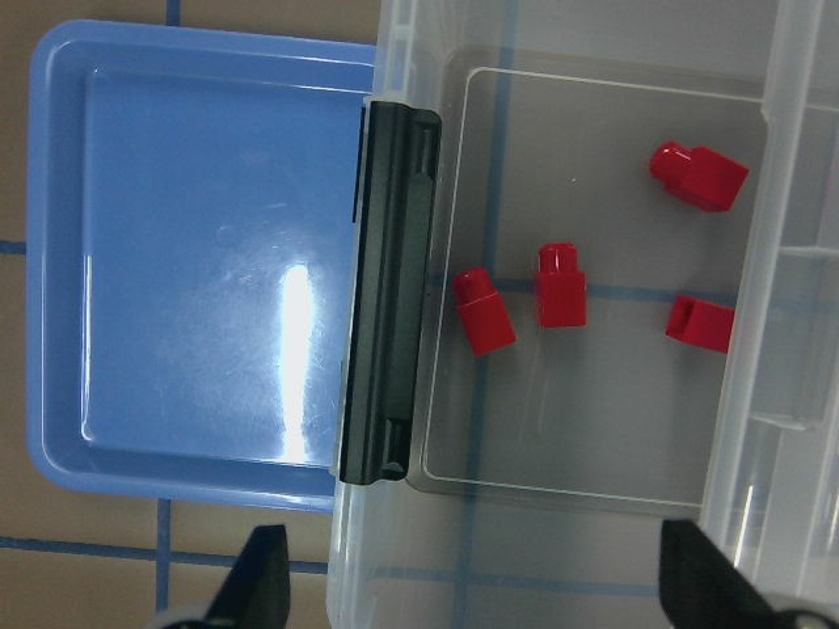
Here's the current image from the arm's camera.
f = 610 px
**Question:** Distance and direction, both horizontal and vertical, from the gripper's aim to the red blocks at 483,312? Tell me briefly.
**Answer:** 27 mm right and 31 mm up.

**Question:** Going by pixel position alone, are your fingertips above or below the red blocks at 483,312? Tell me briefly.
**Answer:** In the frame, the fingertips are below the red blocks at 483,312.

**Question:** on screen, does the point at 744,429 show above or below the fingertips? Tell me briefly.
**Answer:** The point at 744,429 appears above the fingertips in the image.

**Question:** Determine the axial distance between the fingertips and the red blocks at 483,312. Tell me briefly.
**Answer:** Roughly 262 mm.

